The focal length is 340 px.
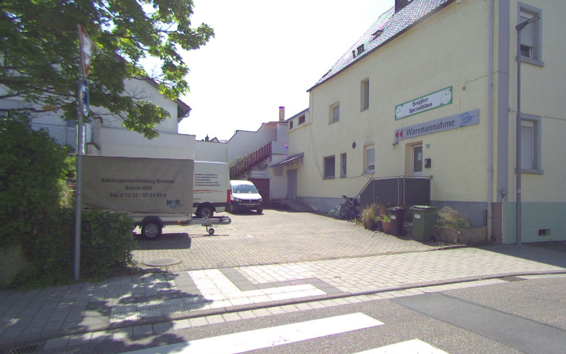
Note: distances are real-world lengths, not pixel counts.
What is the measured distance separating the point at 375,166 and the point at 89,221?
12.1 m

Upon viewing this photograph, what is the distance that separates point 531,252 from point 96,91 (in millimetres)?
11184

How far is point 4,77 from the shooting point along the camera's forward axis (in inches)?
253

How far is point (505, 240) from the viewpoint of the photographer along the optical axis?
33.2 ft

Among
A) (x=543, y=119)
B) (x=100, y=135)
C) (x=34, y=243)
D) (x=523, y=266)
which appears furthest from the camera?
(x=100, y=135)

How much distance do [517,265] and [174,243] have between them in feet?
27.6

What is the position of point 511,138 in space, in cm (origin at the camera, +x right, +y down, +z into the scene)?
(712, -116, 1040)

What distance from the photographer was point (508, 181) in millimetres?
10284

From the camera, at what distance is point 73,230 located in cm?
574

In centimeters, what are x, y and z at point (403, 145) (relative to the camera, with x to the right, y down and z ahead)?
(495, -124, 1383)

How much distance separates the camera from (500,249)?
29.2 ft

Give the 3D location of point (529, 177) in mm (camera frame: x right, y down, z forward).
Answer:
(7890, 13, 10657)

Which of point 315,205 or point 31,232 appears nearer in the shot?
point 31,232

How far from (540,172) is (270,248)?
9.33 m

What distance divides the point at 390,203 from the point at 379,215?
0.59m

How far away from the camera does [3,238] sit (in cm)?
547

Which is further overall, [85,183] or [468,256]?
[85,183]

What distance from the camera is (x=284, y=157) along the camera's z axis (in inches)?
1021

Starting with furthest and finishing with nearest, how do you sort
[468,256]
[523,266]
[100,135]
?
[100,135], [468,256], [523,266]

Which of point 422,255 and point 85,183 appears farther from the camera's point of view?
point 85,183

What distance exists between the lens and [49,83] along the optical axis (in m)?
6.21

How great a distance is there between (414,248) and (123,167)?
8383mm

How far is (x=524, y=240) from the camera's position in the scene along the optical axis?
34.1 ft
